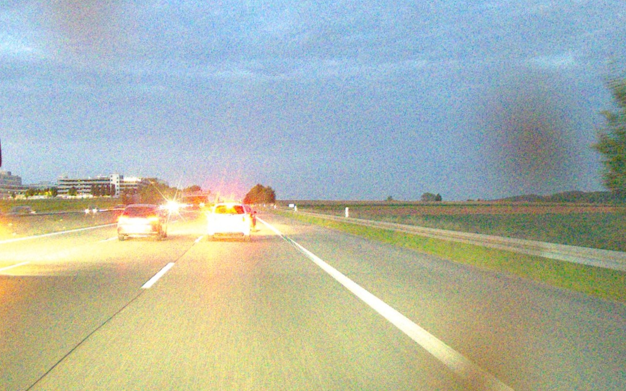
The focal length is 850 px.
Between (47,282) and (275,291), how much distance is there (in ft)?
15.1

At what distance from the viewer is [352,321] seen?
36.2 feet

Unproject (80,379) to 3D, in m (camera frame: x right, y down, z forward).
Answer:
(-2.00, 1.52, 7.20)

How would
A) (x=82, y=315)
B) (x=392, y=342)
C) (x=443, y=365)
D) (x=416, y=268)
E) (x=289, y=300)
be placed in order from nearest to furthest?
(x=443, y=365) → (x=392, y=342) → (x=82, y=315) → (x=289, y=300) → (x=416, y=268)

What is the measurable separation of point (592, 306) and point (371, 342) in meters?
5.10

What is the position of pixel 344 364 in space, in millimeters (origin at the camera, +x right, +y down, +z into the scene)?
(297, 1538, 8124)

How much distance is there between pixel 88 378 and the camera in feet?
23.8

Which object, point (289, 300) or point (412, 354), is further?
point (289, 300)

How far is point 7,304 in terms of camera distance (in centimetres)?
1250

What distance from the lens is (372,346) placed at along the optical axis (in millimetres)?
9205

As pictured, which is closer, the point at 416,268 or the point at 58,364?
the point at 58,364

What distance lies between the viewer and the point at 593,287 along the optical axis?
15301 millimetres

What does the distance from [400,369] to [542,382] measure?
4.18ft

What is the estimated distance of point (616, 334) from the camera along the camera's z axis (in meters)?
10.3

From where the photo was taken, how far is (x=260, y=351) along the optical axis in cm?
872

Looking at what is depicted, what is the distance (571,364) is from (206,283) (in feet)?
29.9

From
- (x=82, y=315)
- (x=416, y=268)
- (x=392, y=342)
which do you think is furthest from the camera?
(x=416, y=268)

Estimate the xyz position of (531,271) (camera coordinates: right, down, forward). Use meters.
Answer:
(4.64, 1.55, 18.40)

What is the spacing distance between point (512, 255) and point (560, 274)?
354 cm

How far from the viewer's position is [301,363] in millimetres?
8238

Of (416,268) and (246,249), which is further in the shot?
(246,249)

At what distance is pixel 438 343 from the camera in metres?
9.45

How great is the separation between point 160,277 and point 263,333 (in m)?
7.70
